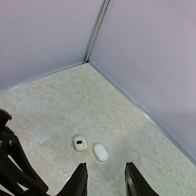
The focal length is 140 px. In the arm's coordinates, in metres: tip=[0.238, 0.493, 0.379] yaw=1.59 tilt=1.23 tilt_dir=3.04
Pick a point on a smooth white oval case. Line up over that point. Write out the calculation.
Smooth white oval case: at (101, 152)
Going straight down, the gripper lands at: (68, 195)
Error right in the image ≈ 0.097 m
Error up in the image ≈ 0.155 m
Image right, in the arm's axes = (cos(yaw), sin(yaw)) = (cos(1.59), sin(1.59)) = (-0.019, 1.000)
Image up, in the arm's axes = (-sin(yaw), cos(yaw)) = (-1.000, -0.019)
Move = error right × image right + error up × image up = 0.097 × (-0.019, 1.000) + 0.155 × (-1.000, -0.019) = (-0.157, 0.094) m
New position = tip + move = (0.238, 0.493) + (-0.157, 0.094) = (0.081, 0.587) m
Length of the move = √((-0.157)² + 0.094²) = 0.183 m
Lined up before moving (within 0.02 m)? 0.183 ≥ 0.02, so no
